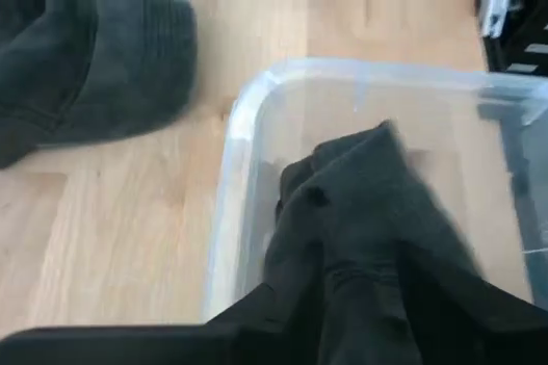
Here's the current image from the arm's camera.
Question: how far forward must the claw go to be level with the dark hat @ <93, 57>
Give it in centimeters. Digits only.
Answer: 17.0

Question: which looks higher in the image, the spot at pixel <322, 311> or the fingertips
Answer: the fingertips

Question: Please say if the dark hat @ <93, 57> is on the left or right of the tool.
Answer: left

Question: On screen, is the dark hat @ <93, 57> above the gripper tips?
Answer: yes

